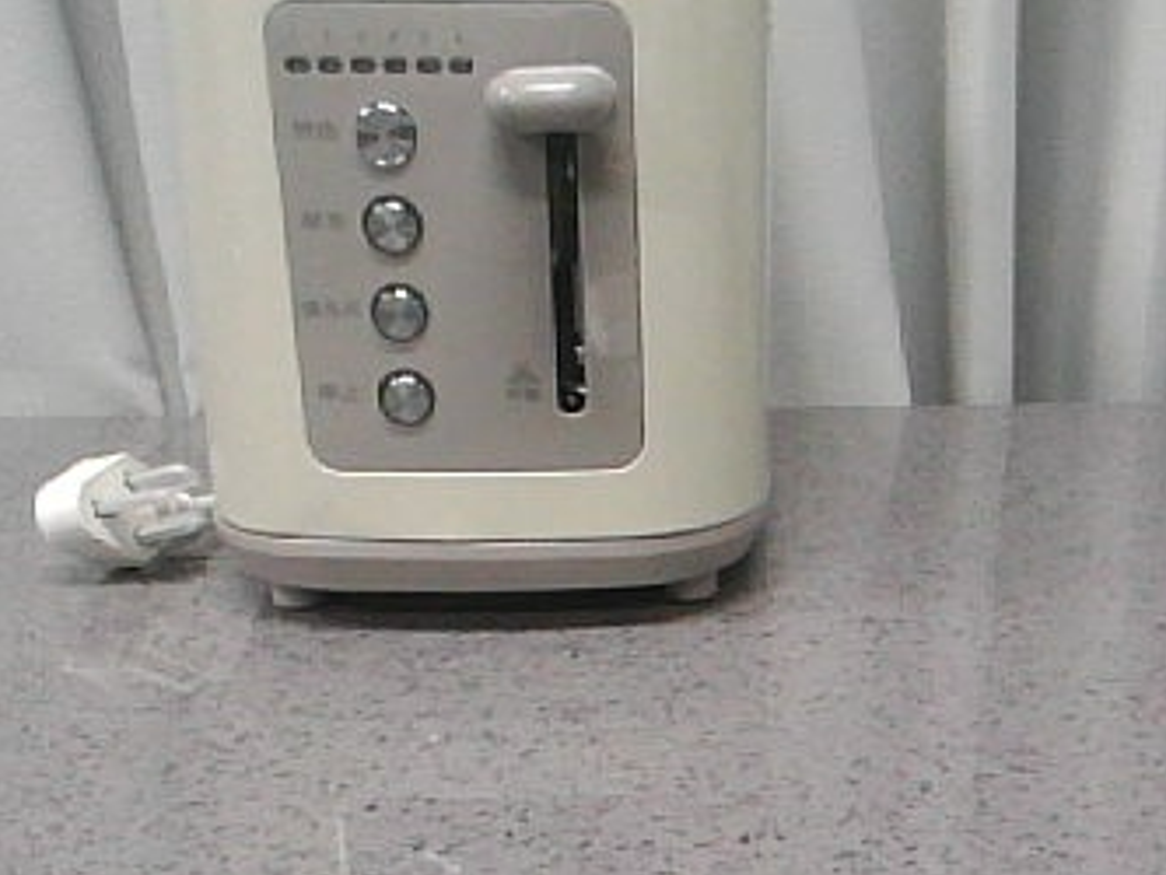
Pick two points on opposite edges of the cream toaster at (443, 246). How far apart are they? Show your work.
Real size: about 14.1 cm
Edge pixels: (187, 246), (765, 246)
Size in pixels = 765 - 187 = 578 px
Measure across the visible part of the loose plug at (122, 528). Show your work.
Real size: about 3.4 cm
Edge pixels: (122, 453), (122, 572)
Size in pixels = 572 - 453 = 119 px
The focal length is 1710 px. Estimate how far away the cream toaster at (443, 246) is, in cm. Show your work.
Depth = focal length * real size / size in pixels = 1710 * 14.1 / 578 = 41.7 cm
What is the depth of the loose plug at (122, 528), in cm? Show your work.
Depth = focal length * real size / size in pixels = 1710 * 3.4 / 119 = 48.9 cm
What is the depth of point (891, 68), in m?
0.66
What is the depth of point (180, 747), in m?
0.38
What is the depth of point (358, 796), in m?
0.36
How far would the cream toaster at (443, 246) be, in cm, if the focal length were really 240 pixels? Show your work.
Depth = focal length * real size / size in pixels = 240 * 14.1 / 578 = 5.9 cm
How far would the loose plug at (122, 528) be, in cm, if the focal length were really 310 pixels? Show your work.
Depth = focal length * real size / size in pixels = 310 * 3.4 / 119 = 8.9 cm
